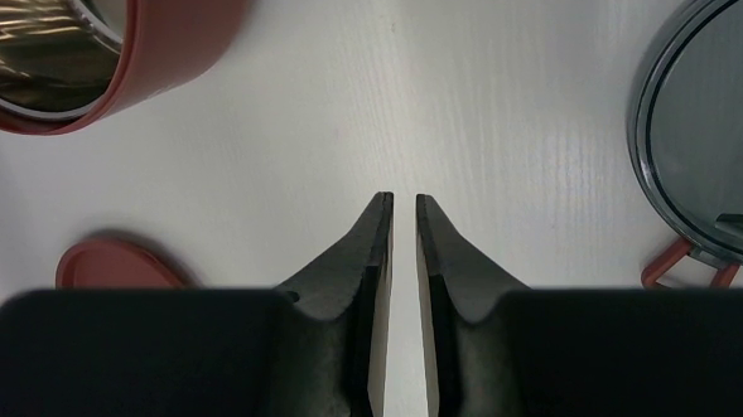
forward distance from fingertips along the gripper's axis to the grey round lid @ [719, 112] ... 6.4 cm
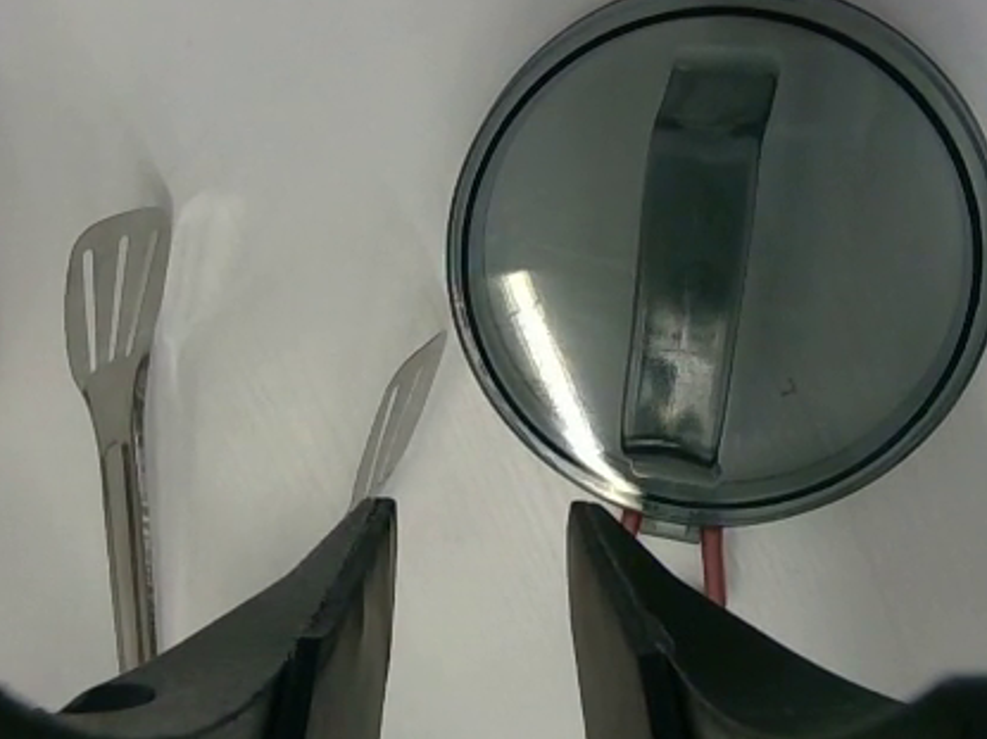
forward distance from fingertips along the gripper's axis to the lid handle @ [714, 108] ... 10.1 cm
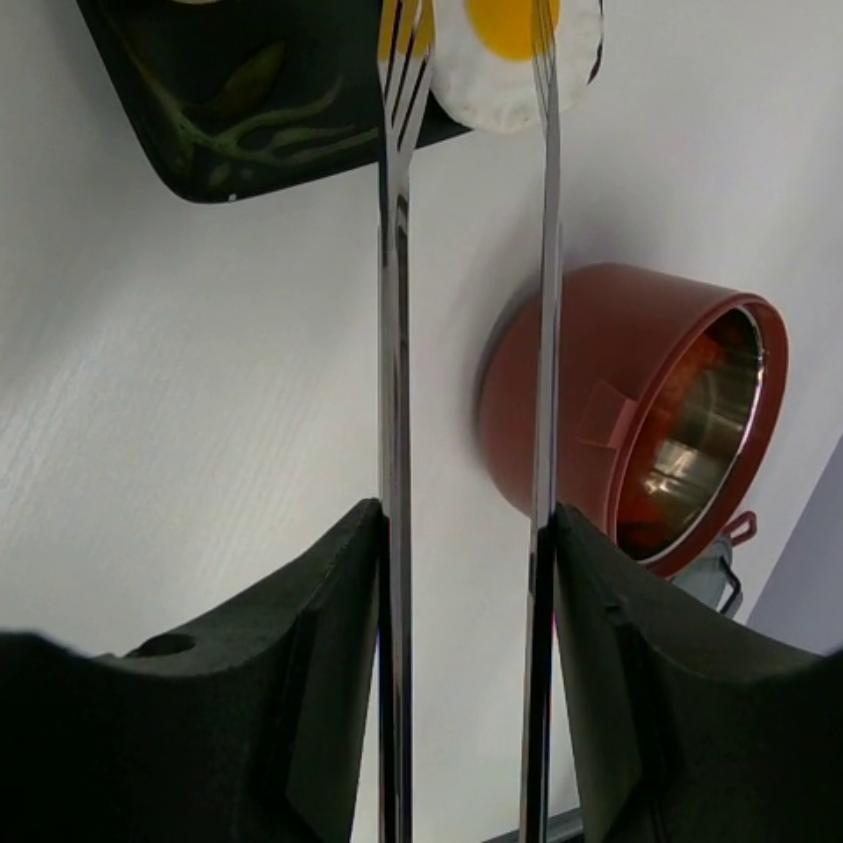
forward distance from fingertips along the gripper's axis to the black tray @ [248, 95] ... 12.7 cm
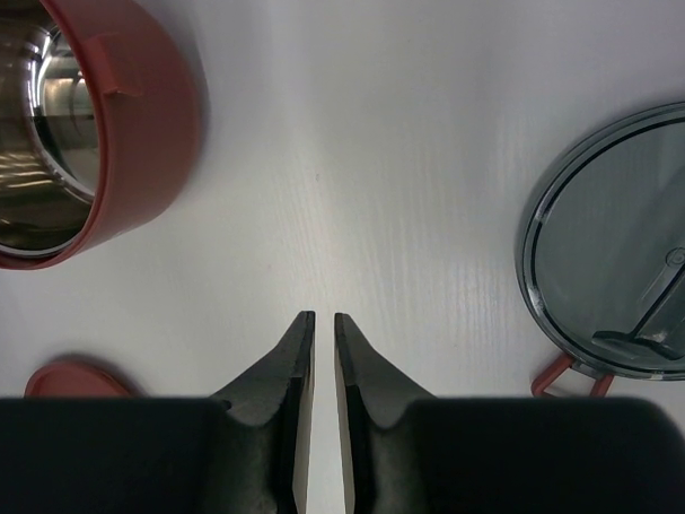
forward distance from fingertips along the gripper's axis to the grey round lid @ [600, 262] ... 6.6 cm
